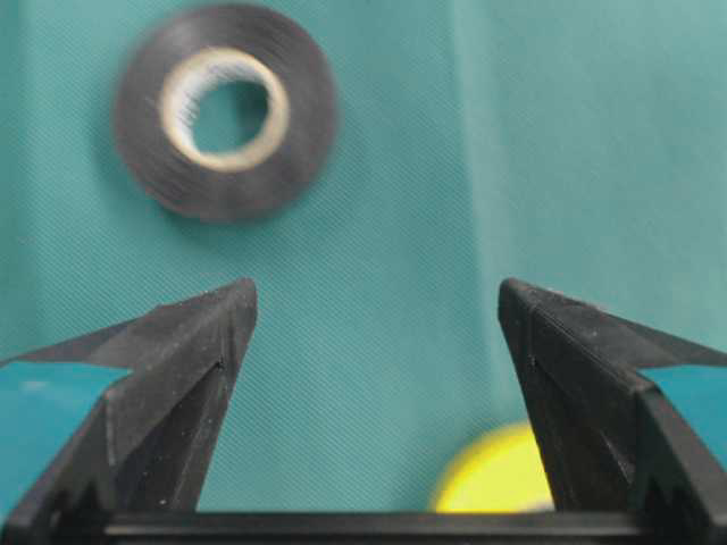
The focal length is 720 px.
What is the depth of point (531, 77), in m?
0.241
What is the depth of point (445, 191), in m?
0.239
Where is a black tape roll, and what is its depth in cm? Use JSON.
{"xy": [212, 45], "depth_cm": 22.3}
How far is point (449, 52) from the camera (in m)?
0.242
